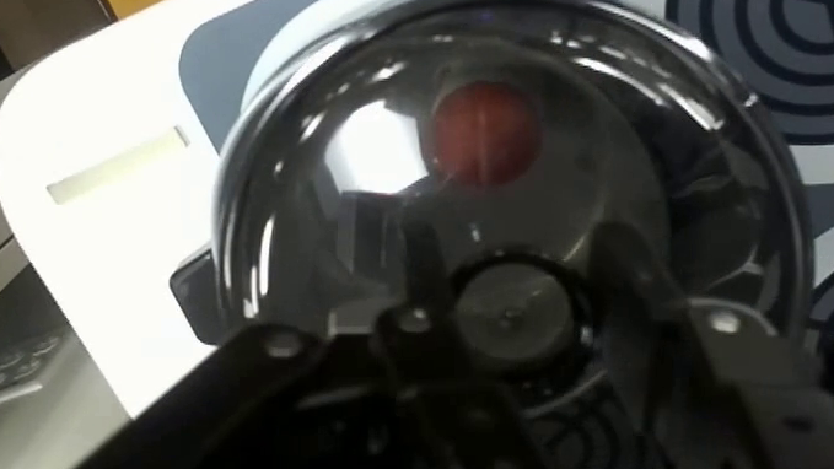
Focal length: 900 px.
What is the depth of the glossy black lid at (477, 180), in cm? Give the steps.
Actual size: about 11.4 cm
Endpoints: (216, 224), (775, 131)
Apparent size = sqrt((775 - 216)^2 + (224 - 131)^2) = 567 px
Depth = focal length * actual size / apparent size = 900 * 11.4 / 567 = 18.1 cm
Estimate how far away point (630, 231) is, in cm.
16.0
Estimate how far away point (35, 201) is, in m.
0.336
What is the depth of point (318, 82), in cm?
18.5
